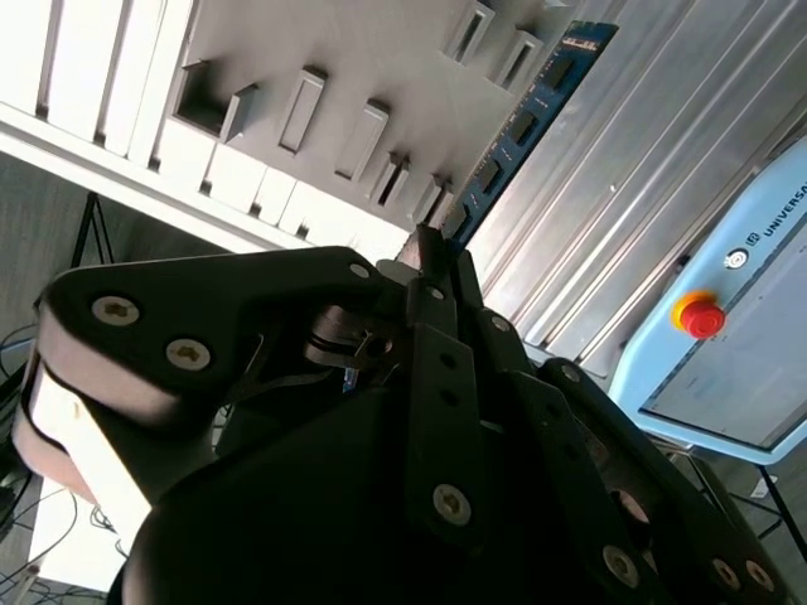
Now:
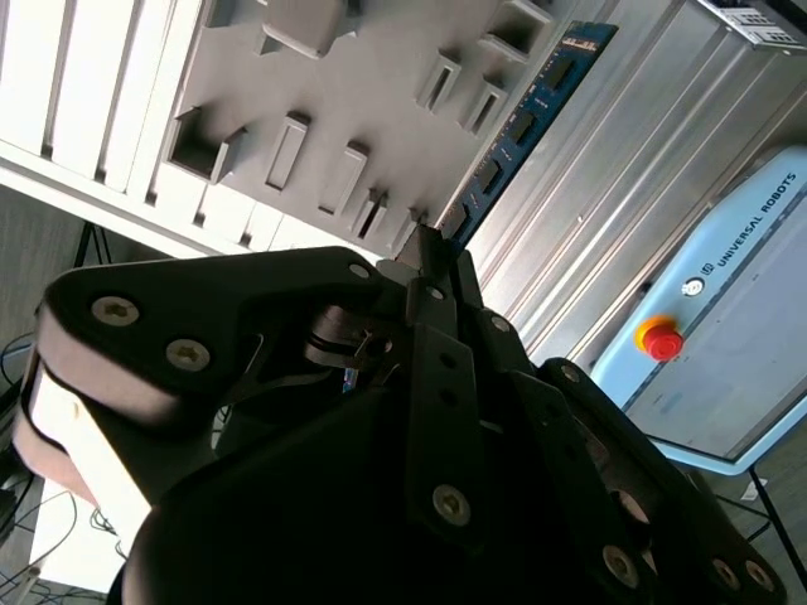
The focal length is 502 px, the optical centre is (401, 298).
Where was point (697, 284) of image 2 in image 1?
[741, 255]
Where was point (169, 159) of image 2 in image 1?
[175, 114]
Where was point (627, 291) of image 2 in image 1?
[661, 266]
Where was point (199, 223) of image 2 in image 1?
[206, 192]
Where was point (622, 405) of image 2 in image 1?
[651, 391]
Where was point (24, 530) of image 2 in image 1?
[23, 527]
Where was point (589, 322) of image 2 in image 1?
[619, 300]
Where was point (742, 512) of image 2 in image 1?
[753, 509]
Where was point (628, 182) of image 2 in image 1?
[666, 146]
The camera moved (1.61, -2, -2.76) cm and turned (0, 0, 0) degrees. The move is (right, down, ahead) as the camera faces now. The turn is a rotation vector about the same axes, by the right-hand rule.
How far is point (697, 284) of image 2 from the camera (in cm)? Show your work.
Match in image 1: (741, 255)
Lens distortion: small
Without the rotation = (741, 255) rotated by (0, 0, 0) degrees = (741, 255)
Disparity in x = 741 − 697 = 44 px
Pixels from centre = 741 − 401 = 340 px
Depth = (focal length × move right − pixels from centre × move ahead) / disparity = (502 × 1.61 − 340 × (-2.76)) / 44 = (808.22 − (-938.4)) / 44 = 1746.62 / 44 = 39.7 cm
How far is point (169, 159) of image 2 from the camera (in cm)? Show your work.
Match in image 1: (175, 114)
Lens distortion: small
Without the rotation = (175, 114) rotated by (0, 0, 0) degrees = (175, 114)
Disparity in y = 114 − 159 = -45 px
Pixels from centre = 114 − 298 = -184 px
Depth = (focal length × move down − pixels from centre × move ahead) / disparity = (502 × (-2) − (-184) × (-2.76)) / (-45) = (-1004 − 507.84) / (-45) = -1511.84 / (-45) = 33.6 cm
